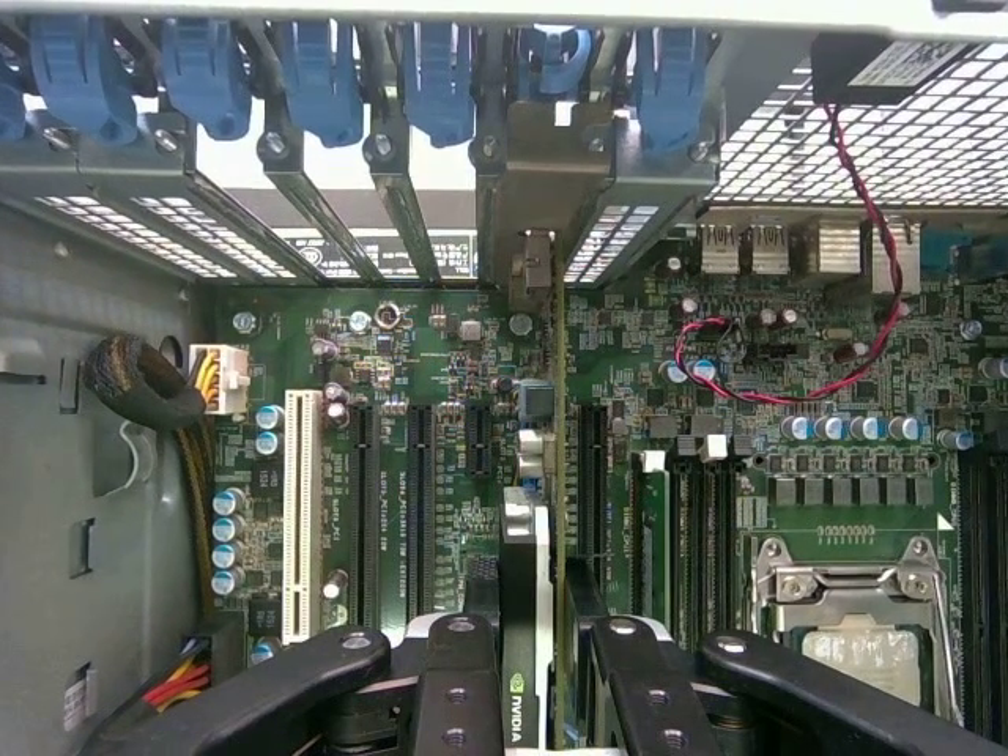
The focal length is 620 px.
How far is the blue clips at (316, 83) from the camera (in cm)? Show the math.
Physical size ≈ 1.1 cm
Edges: (287, 88), (354, 78)
Apparent size = sqrt((354 - 287)^2 + (88 - 78)^2) = 68 px
Depth = focal length * physical size / apparent size = 620 * 1.1 / 68 = 10.0 cm
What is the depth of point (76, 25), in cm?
9.8
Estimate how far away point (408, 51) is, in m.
0.104
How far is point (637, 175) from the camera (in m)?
0.119
